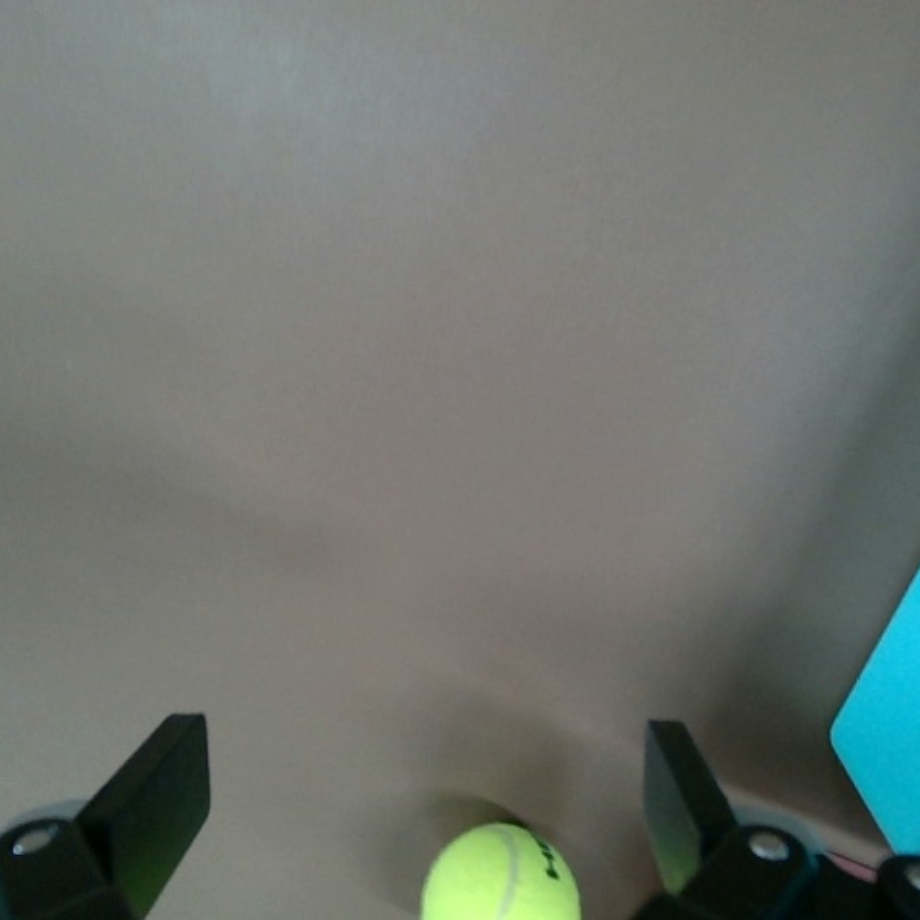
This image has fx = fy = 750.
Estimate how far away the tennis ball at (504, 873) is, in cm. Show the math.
Physical span ≈ 6.1 cm
Edges: (428, 873), (572, 873)
Apparent span = 572 − 428 = 144 px
Distance = focal length × physical span / apparent span = 750 × 6.1 / 144 = 31.8 cm
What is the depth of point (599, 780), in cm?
33.3
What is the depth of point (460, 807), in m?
0.338
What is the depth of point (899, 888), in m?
0.094
